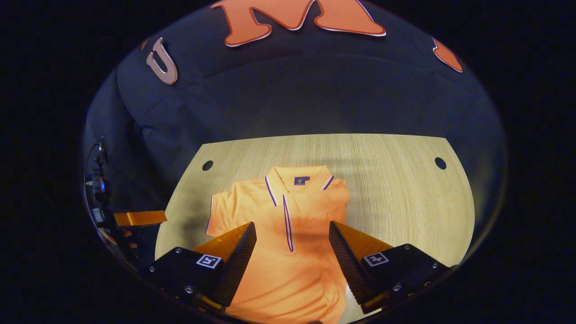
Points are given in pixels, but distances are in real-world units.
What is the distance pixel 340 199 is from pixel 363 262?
0.23 metres

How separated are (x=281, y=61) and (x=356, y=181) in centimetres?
37.8

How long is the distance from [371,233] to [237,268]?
0.28 meters

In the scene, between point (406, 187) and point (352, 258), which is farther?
point (406, 187)

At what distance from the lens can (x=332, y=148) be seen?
16.97 inches

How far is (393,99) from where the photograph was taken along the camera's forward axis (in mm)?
280

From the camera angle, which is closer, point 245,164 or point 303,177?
point 303,177

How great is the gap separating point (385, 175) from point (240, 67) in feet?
1.61

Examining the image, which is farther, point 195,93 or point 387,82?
point 195,93

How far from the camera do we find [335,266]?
20.3 cm

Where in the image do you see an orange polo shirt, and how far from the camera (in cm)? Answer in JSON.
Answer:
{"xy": [288, 234], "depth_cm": 27.8}

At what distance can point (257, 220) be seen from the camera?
320 millimetres

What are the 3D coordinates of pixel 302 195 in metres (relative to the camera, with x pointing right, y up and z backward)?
(0.032, -0.080, -0.331)

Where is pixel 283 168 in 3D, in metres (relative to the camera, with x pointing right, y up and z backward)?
(-0.016, -0.010, -0.405)

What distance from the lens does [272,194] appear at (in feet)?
1.17

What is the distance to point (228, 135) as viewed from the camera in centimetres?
54.7

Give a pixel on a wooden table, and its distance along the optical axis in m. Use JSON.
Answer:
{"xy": [405, 197], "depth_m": 0.261}

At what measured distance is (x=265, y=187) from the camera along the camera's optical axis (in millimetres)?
376

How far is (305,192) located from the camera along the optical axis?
13.20 inches
